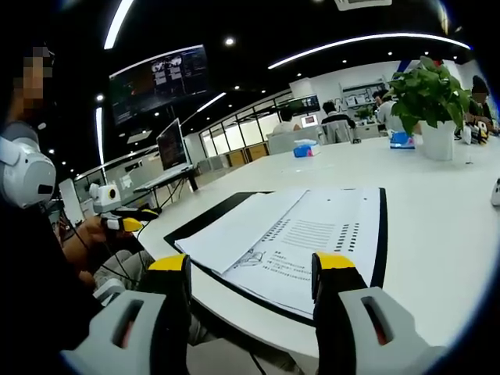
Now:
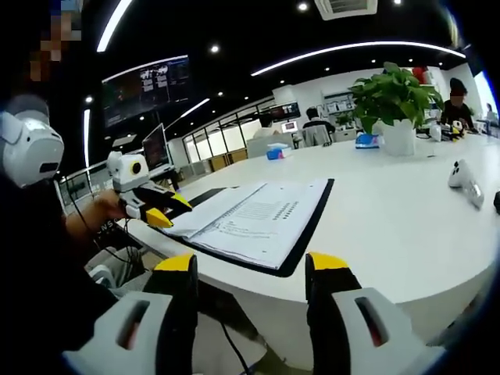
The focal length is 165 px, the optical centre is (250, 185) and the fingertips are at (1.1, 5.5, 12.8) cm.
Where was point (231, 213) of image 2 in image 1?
[273, 236]
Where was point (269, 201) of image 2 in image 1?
[321, 221]
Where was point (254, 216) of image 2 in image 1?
[307, 244]
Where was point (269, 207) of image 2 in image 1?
[324, 229]
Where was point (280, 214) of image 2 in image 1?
[341, 242]
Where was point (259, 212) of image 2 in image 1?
[312, 237]
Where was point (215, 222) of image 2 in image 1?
[253, 249]
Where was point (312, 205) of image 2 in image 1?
[375, 229]
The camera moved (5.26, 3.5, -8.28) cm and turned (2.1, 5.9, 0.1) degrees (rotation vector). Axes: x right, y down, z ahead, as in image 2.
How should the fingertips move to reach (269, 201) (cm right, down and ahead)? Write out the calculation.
In image 1: (321, 221)
Lens distortion: too large to triangulate
Estimated depth ≈ 35.1 cm
Right of the camera ≈ 4.1 cm
Down from the camera ≈ 3.6 cm
From the fingertips = (right, down, depth) - fingertips = (4.1, 3.6, 35.1) - (1.1, 5.5, 12.8) = (3.0, -1.9, 22.3) cm
Is that point where the fingertips would close? no
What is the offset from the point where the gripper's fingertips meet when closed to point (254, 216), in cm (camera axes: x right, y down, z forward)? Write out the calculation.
In image 1: (307, 244)
Lens distortion: too large to triangulate
Estimated depth ≈ 30.5 cm
Right of the camera ≈ 0.6 cm
Down from the camera ≈ 6.0 cm
From the fingertips = (right, down, depth) - fingertips = (0.6, 6.0, 30.5) - (1.1, 5.5, 12.8) = (-0.5, 0.5, 17.7) cm
Is that point where the fingertips would close? no
